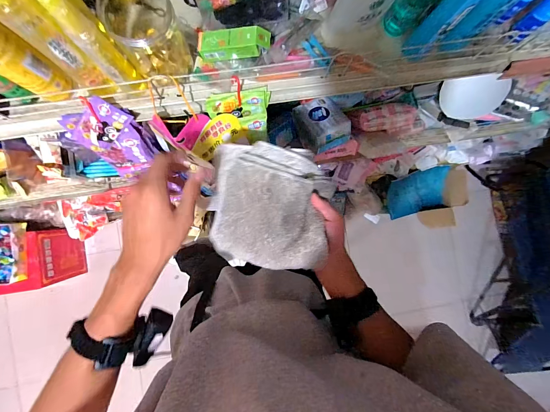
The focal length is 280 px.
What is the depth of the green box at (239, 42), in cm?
40.5
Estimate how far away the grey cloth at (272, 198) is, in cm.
41.1
